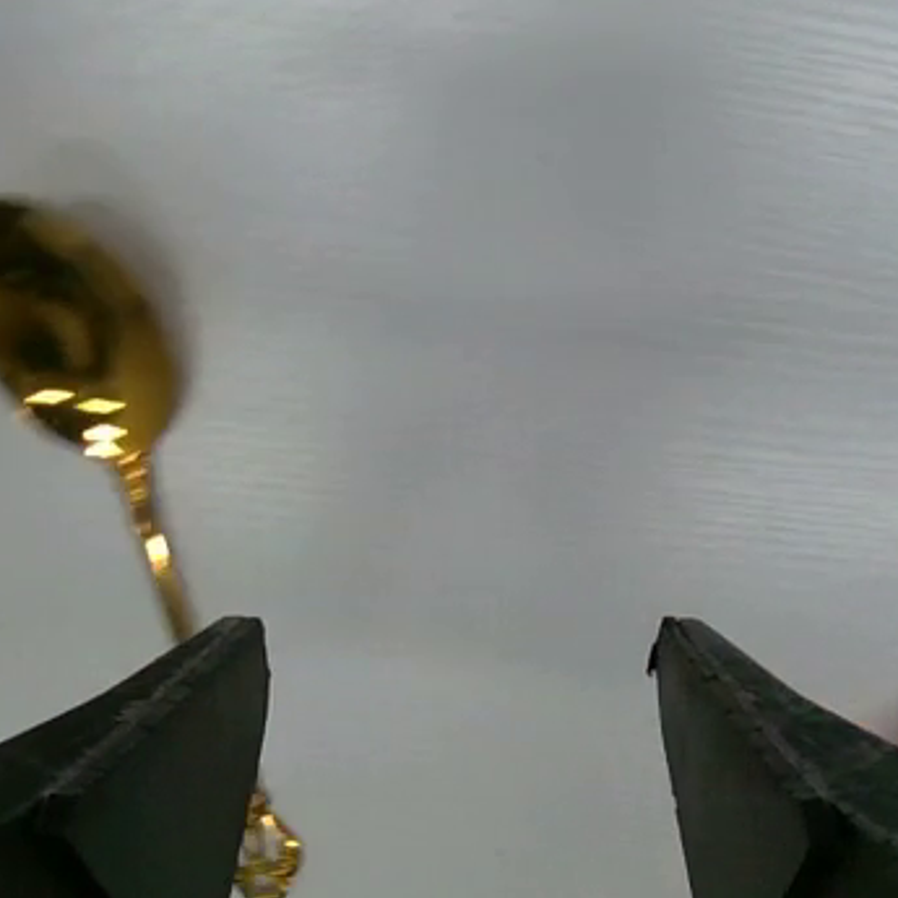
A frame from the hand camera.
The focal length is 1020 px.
**Question:** So if I just push forward from here, do I pass within 0.048 m of the thin gold utensil at (x=63, y=318)? (yes/no)
**Answer:** no

**Question:** Does the TCP fall short of the thin gold utensil at (x=63, y=318) after 0.043 m along its heading? (yes/no)
**Answer:** yes

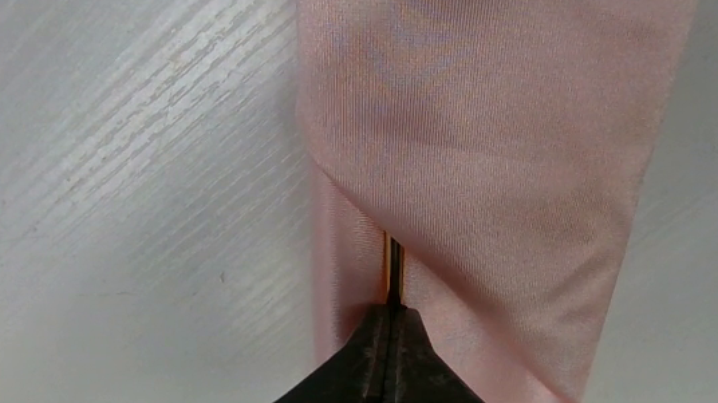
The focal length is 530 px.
**Question:** So if I just push forward from here, do I pass within 0.03 m of the cloth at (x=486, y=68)? (yes/no)
**Answer:** no

**Question:** Does the TCP fall short of the cloth after 0.082 m along its heading? (yes/no)
**Answer:** no

